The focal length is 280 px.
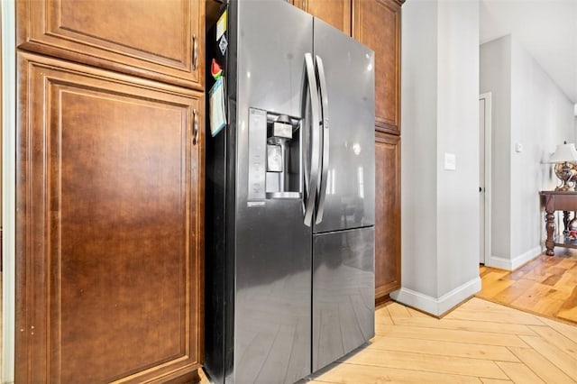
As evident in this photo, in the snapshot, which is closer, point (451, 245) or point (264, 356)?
point (264, 356)

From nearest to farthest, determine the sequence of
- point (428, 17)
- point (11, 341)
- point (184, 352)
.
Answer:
1. point (11, 341)
2. point (184, 352)
3. point (428, 17)

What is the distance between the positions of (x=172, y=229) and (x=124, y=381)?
1.88ft

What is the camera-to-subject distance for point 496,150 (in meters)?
3.13

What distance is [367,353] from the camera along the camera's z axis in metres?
1.51

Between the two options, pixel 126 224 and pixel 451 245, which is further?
pixel 451 245

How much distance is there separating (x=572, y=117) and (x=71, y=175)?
7.78 m

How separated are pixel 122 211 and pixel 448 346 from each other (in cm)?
179

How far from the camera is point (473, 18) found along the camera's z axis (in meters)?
2.27

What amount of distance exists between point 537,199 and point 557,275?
4.42 ft

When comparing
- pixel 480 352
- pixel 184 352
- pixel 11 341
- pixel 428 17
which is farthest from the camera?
pixel 428 17

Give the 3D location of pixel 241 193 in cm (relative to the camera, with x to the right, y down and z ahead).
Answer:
(-18, 1, 109)

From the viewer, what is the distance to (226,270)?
1115 mm

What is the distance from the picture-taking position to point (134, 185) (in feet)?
3.44

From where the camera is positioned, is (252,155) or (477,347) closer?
(252,155)

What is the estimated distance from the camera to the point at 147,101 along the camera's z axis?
1078 millimetres

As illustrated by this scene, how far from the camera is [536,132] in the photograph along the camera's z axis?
3.67 m

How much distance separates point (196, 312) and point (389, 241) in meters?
1.44

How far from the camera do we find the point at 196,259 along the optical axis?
1192 millimetres

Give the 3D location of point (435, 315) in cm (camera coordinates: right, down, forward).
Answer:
(101, 84, 193)

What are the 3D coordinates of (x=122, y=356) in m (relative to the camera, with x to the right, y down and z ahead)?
(-0.61, 0.60, 1.03)

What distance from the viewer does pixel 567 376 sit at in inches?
52.1

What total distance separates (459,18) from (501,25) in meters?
1.26
